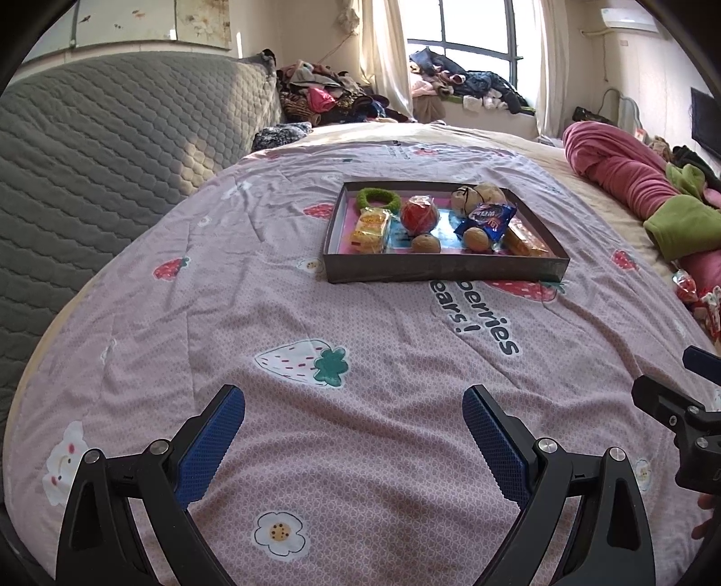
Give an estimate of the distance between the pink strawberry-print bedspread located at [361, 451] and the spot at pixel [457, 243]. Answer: 28.3 centimeters.
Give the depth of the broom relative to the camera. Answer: No broom in this image.
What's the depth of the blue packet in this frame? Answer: 31.5 centimeters.
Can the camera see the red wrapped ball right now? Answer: Yes.
